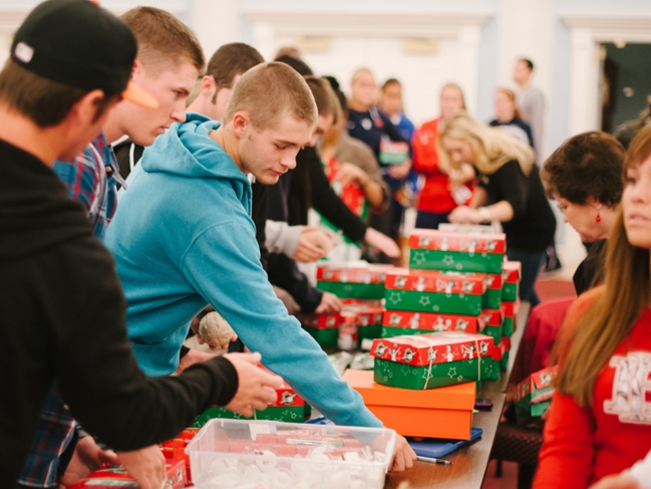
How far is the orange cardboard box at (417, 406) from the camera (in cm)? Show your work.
Opposite edges: (342, 378), (476, 392)
Actual size ≈ 36.2 cm
Size in the image = sqrt((476 - 342)^2 + (392 - 378)^2) = 135 px
Focal length ≈ 870 px
Depth = focal length * actual size / size in the image = 870 * 36.2 / 135 = 233.3 cm
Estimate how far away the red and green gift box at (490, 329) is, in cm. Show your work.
Opposite edges: (496, 309), (495, 345)
Actual size ≈ 13.3 cm
Size in the image = sqrt((496 - 495)^2 + (345 - 309)^2) = 36 px
Depth = focal length * actual size / size in the image = 870 * 13.3 / 36 = 321.4 cm
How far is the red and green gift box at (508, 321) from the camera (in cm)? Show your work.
Opposite edges: (509, 301), (509, 337)
Actual size ≈ 14.0 cm
Size in the image = 337 - 301 = 36 px
Depth = focal length * actual size / size in the image = 870 * 14.0 / 36 = 338.3 cm
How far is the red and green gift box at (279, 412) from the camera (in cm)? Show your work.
Opposite edges: (196, 418), (310, 412)
Actual size ≈ 31.3 cm
Size in the image = sqrt((310 - 196)^2 + (418 - 412)^2) = 114 px
Depth = focal length * actual size / size in the image = 870 * 31.3 / 114 = 238.9 cm
